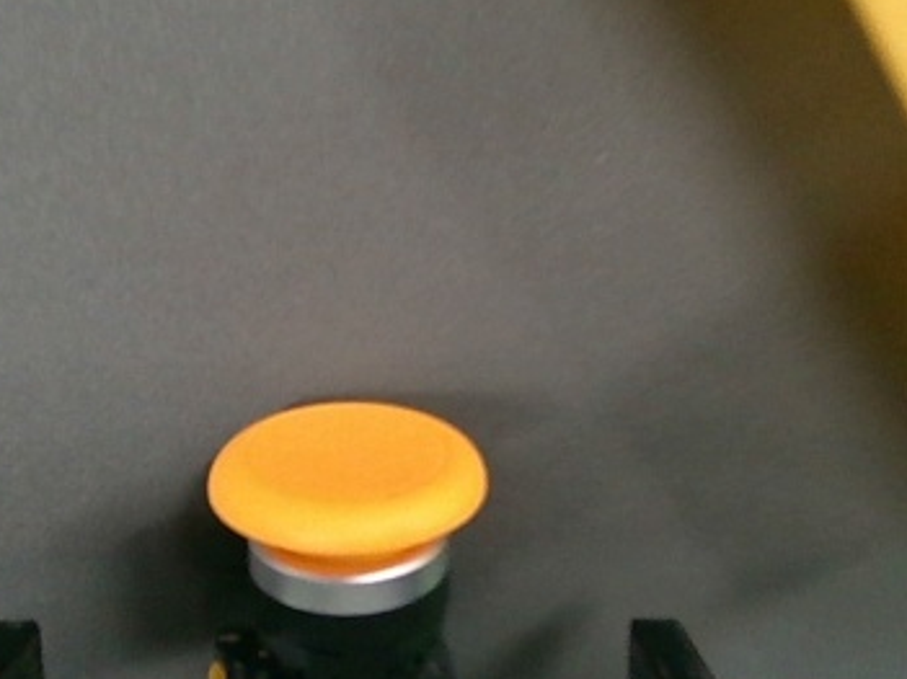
Q1. Roughly how long would you say the orange-yellow-capped button at pixel column 342, row 481 is, in inches? Tell me briefly.
A1. 1.6 in.

Q2. Can you tell how far the orange-yellow-capped button at pixel column 342, row 481 is from the camera, in inches? Tell me briefly.
A2. The camera is 5.6 in from the orange-yellow-capped button at pixel column 342, row 481.

